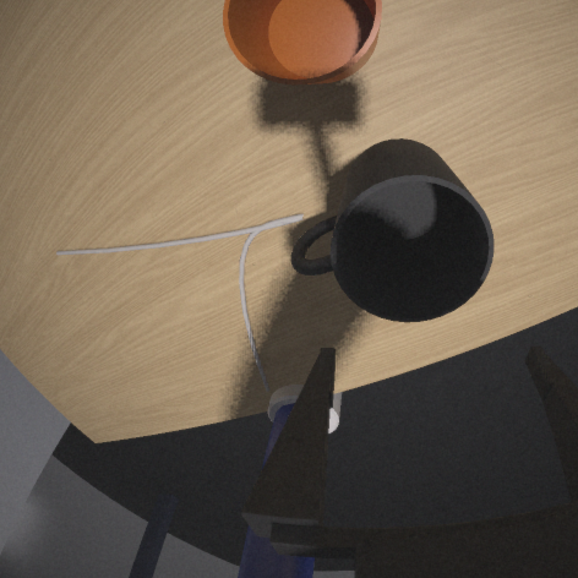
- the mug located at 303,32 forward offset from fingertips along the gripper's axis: 17.6 centimetres.
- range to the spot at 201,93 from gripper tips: 25.6 centimetres.
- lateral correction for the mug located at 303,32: Left: 7.0 centimetres.
